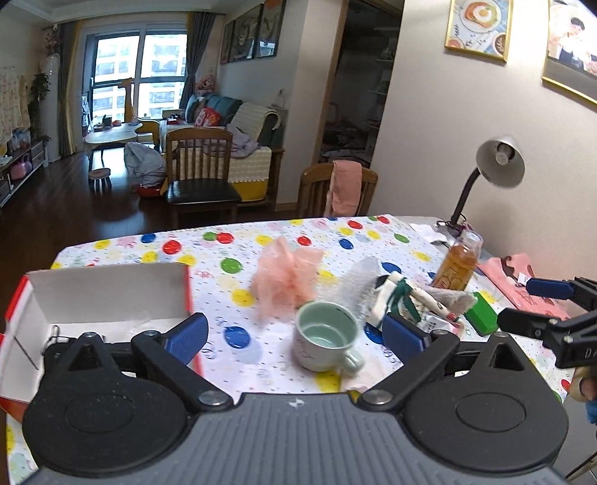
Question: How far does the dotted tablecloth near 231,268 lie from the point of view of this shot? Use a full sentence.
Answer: From the lens, the dotted tablecloth near 231,268 is about 54 cm away.

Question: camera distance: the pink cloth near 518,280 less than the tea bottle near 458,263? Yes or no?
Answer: no

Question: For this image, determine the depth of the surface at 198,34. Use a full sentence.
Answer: In camera coordinates, the surface at 198,34 has a depth of 330 cm.

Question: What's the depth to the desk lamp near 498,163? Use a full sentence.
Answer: Measured from the camera, the desk lamp near 498,163 is 56 cm away.

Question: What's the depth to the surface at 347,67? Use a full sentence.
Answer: The range from the camera to the surface at 347,67 is 383 cm.

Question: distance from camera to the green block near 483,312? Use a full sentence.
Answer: From the viewpoint of this photo, the green block near 483,312 is 49 cm away.

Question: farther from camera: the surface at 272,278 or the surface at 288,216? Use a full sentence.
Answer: From the camera's viewpoint, the farther of the surface at 272,278 and the surface at 288,216 is the surface at 288,216.

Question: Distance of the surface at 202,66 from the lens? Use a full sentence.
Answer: The z-distance from the camera to the surface at 202,66 is 369 cm.

